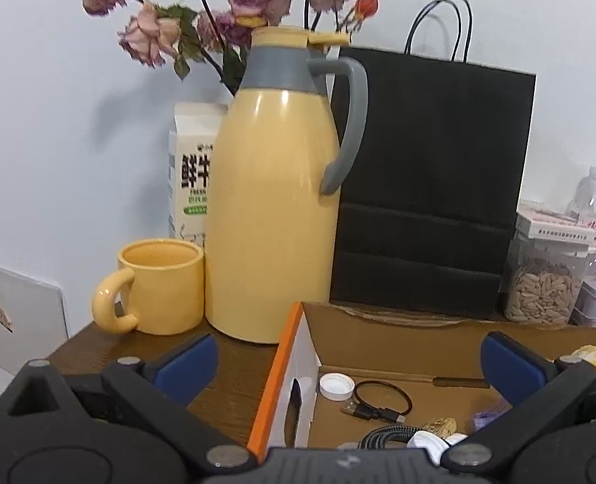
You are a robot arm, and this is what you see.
Q: The surface at (413, 391) or the surface at (532, 376): which one is nearer the camera?
A: The surface at (532, 376).
Q: Estimate how far the surface at (433, 327) lies from the surface at (224, 374) in the physical scene. Report lengths in inches.
A: 7.6 in.
Q: I want to know how far the surface at (320, 104) is from the camera. Report lengths in inches.
A: 15.0 in.
Q: how much deeper in the frame is the surface at (12, 254) than the surface at (433, 327)
Report lengths in inches.
A: 18.6 in.
